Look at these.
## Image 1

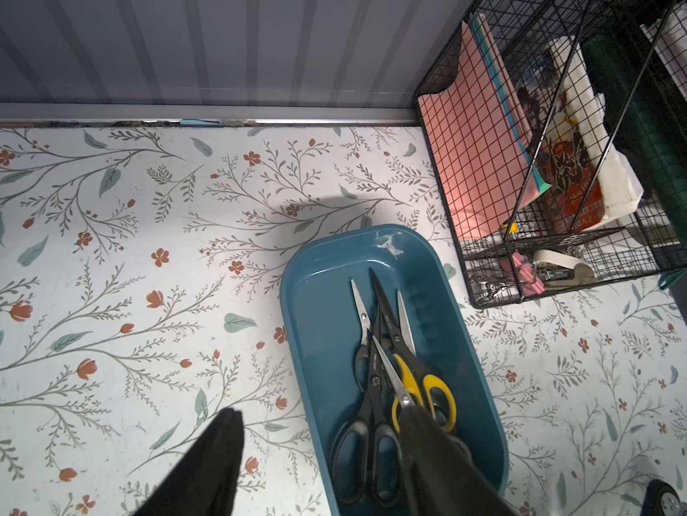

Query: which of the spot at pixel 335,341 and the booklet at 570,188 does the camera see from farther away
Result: The booklet at 570,188
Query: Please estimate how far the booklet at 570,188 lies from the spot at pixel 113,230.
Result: 0.491 m
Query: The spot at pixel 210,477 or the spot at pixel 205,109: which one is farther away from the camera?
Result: The spot at pixel 205,109
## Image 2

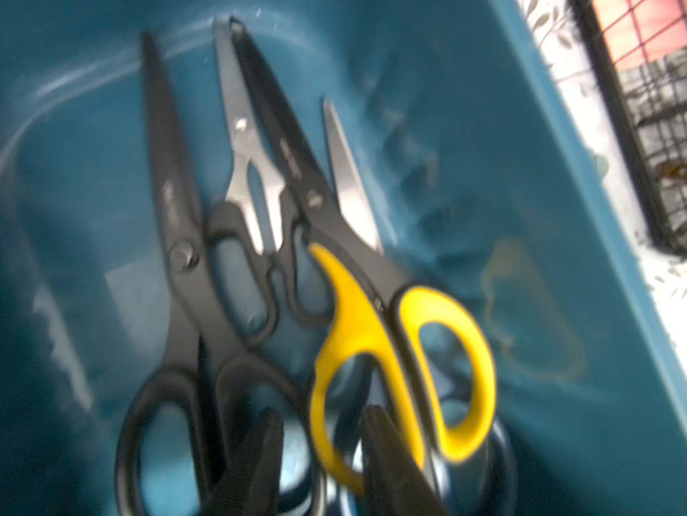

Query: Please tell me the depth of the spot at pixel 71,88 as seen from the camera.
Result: 0.099 m
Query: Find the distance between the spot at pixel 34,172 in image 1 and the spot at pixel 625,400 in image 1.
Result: 0.711 m
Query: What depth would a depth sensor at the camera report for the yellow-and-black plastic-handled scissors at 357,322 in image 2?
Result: 0.086 m
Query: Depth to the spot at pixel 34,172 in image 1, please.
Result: 0.255 m
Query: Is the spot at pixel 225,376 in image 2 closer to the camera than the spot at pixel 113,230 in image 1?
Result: Yes
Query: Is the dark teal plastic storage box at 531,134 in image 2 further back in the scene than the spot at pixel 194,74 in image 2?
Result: No
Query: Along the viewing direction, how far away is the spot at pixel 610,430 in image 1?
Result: 0.378 m
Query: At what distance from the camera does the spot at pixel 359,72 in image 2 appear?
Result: 0.104 m
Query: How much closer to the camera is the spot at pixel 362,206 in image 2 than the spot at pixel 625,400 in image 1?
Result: 0.290 m
